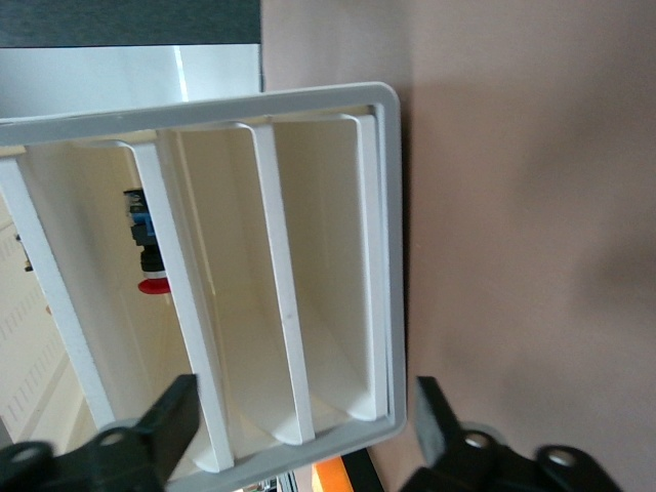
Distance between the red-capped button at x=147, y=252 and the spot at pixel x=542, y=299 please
25.2 cm
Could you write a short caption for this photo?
A robot gripper's view of a divided bin with a small component in one of its compartments.
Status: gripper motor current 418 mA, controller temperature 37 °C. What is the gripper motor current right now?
418 mA
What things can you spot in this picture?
A grey-rimmed bin with white dividers, a red-capped part inside it, black gripper fingers, an orange object and a plain pinkish-brown surface.
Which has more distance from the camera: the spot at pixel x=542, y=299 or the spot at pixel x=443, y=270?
the spot at pixel x=443, y=270
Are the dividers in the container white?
Yes, the container's dividers are white.
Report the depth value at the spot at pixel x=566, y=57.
14.7 cm
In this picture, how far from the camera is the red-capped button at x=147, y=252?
28.5 cm
